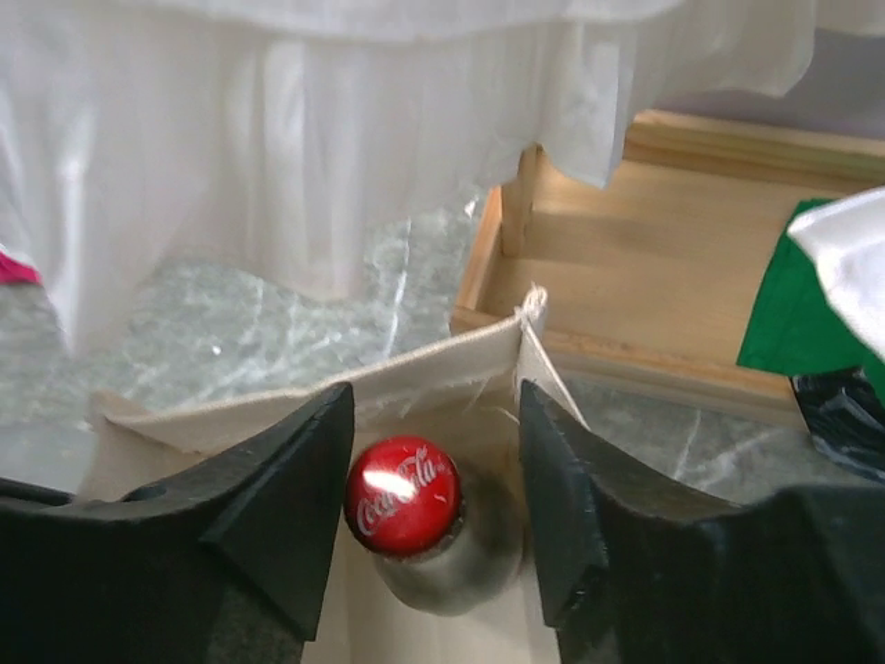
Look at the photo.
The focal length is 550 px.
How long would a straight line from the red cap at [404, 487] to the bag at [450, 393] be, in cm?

I'd say 6.7 cm.

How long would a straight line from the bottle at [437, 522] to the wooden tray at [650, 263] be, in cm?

I'd say 38.9 cm.

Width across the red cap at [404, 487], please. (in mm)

About 25 mm, judging by the image.

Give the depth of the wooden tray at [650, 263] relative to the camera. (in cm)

Around 45.3 cm.

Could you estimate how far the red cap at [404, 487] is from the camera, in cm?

Roughly 11.8 cm.

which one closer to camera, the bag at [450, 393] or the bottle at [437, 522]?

The nearer one is the bottle.

